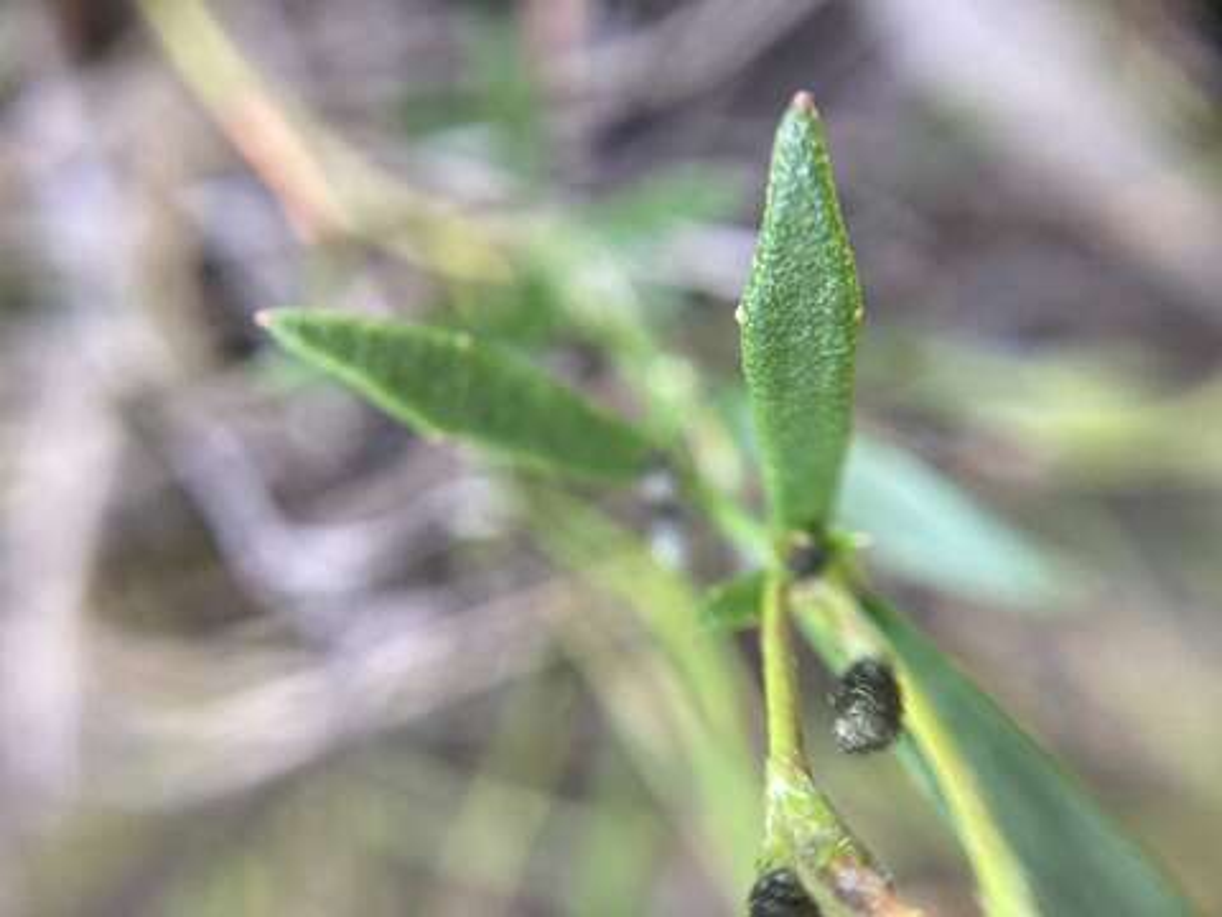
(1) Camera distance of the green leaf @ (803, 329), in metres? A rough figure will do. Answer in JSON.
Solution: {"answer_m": 0.07}
